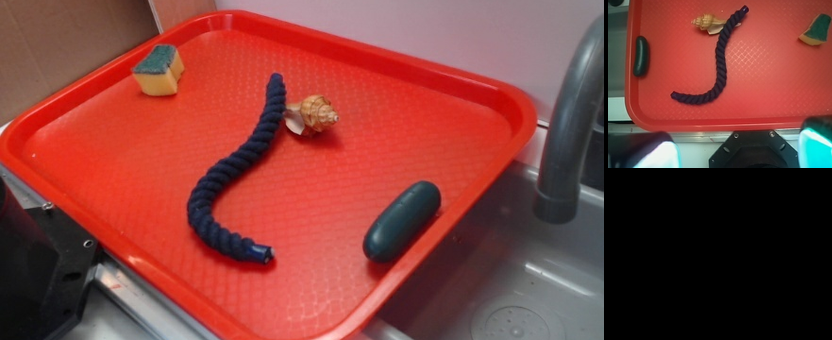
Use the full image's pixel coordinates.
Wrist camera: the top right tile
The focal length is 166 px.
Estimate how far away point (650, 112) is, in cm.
28.7
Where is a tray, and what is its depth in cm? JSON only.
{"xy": [789, 111], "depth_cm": 29.1}
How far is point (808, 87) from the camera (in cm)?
29.5
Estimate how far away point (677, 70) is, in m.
0.29
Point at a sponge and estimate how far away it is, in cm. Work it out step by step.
Location: (817, 29)
Opposite edges: (810, 24), (827, 38)
Size in the image = √((827 − 810)² + (38 − 24)²) = 22 px
True size ≈ 4.0 cm
Distance from the camera = focal length × true size ÷ size in the image = 166 × 4.0 ÷ 22 = 30.2 cm
